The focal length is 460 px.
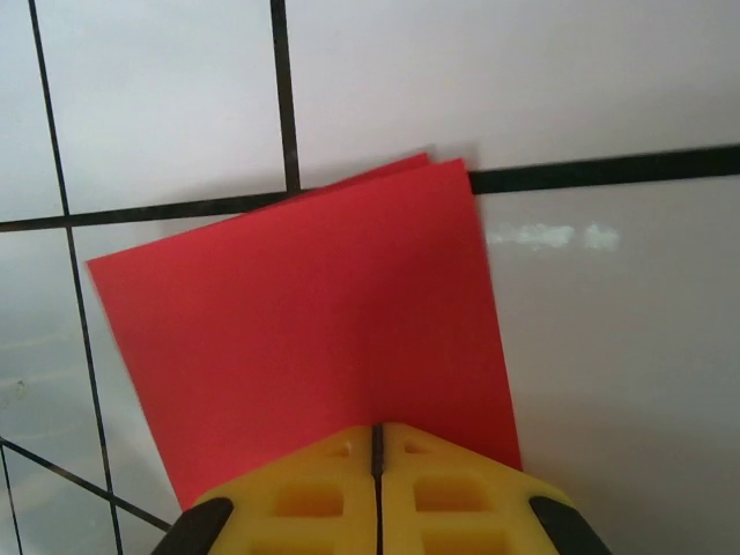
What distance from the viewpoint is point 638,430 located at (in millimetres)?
68

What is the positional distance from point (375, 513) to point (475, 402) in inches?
1.14

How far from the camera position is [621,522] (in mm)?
71

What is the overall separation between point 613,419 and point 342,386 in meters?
0.05

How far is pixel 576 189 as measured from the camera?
0.07m

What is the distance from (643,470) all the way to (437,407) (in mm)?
33

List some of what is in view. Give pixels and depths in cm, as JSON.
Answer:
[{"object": "doubled red paper", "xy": [313, 313], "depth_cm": 9.0}]

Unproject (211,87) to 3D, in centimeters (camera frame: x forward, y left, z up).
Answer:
(10.4, 3.6, 4.5)

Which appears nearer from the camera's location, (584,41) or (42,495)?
(584,41)

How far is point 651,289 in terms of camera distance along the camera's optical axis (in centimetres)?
6.4

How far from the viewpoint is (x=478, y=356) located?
0.08 metres

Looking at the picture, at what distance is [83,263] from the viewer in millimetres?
148

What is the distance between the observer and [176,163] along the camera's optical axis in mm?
115

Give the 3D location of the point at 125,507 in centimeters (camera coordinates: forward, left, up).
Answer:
(16.0, 8.6, -7.9)

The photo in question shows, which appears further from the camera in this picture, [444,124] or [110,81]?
[110,81]

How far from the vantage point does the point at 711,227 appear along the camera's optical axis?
0.06 metres

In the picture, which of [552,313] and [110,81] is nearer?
[552,313]
